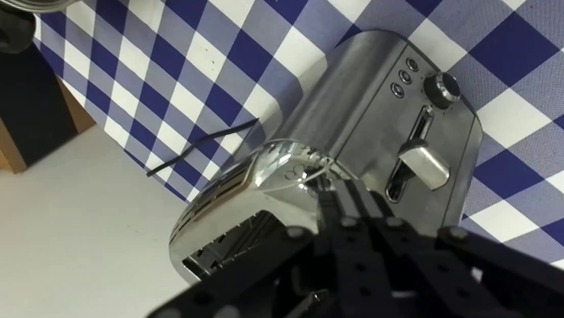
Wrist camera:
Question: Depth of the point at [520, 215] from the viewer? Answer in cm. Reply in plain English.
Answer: Its depth is about 37.5cm.

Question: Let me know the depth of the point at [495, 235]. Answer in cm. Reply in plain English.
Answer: I'd estimate 40.2cm.

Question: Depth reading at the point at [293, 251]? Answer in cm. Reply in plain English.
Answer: Roughly 10.9cm from the viewpoint.

